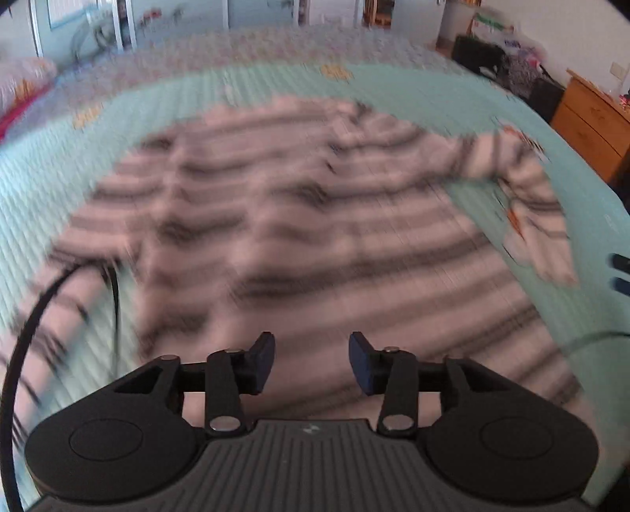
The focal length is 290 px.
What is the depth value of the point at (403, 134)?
Estimated at 36.3 cm.

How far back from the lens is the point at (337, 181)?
I'd say 29.4 cm.

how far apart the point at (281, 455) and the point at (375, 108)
About 48.7 cm.

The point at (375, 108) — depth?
The camera is 42.4 cm from the point at (375, 108).

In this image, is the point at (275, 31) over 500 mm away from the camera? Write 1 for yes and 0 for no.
1

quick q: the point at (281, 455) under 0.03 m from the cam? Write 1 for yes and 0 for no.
0

